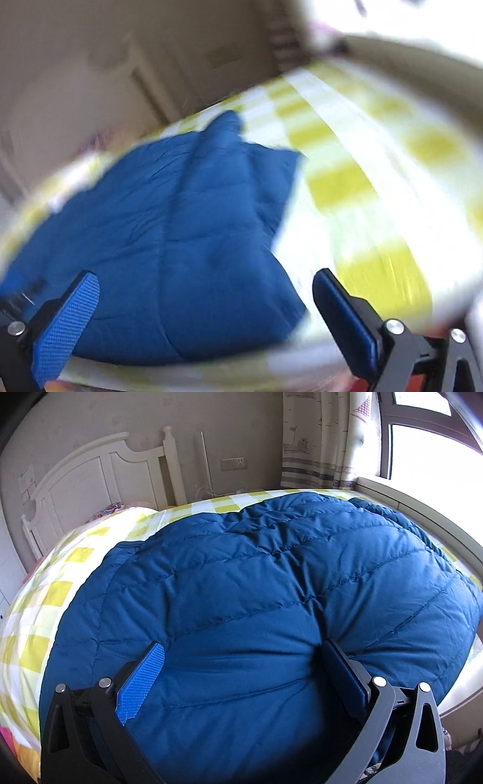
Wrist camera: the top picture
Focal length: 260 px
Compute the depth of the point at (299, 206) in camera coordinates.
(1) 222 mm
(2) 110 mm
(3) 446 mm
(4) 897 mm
(1)
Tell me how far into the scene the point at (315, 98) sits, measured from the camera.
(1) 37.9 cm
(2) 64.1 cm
(1)
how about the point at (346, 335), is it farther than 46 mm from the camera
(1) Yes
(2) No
(1)
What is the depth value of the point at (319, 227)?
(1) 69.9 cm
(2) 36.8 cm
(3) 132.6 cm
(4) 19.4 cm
(4)
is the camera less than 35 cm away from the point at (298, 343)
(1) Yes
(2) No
(1)
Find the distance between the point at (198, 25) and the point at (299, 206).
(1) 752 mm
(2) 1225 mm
(2)
